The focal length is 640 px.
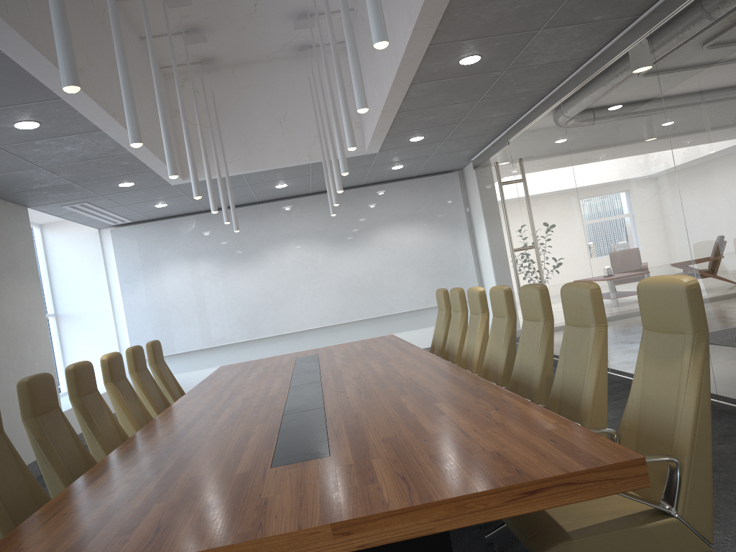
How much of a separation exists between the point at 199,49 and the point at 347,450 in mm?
6883

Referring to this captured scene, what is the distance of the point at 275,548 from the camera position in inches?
77.4

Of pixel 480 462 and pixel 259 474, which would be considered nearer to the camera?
pixel 480 462

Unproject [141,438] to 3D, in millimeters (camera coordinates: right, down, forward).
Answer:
(-1441, 1035, 4051)

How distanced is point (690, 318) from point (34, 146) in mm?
5977

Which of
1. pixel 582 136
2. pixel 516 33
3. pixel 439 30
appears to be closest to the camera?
pixel 439 30

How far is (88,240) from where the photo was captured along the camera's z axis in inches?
465

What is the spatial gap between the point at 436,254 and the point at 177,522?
10.3 metres

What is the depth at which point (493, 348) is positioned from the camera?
543 centimetres

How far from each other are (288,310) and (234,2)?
239 inches

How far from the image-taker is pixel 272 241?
11959 millimetres

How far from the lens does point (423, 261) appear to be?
1221 cm

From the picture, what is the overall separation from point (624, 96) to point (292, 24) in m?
4.15

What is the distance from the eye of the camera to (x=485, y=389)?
3652mm

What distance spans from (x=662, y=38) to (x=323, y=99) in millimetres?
3279

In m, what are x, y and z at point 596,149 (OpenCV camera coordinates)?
(2.47, -1.37, 6.88)

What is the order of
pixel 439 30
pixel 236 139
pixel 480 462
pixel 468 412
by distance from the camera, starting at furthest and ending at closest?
pixel 236 139 → pixel 439 30 → pixel 468 412 → pixel 480 462

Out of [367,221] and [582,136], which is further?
[367,221]

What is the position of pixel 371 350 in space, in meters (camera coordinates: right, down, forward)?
(0.04, 0.81, 6.94)

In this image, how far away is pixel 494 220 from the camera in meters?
10.9

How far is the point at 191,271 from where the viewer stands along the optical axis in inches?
465

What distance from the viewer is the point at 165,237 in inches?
464

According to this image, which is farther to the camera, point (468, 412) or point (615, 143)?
point (615, 143)
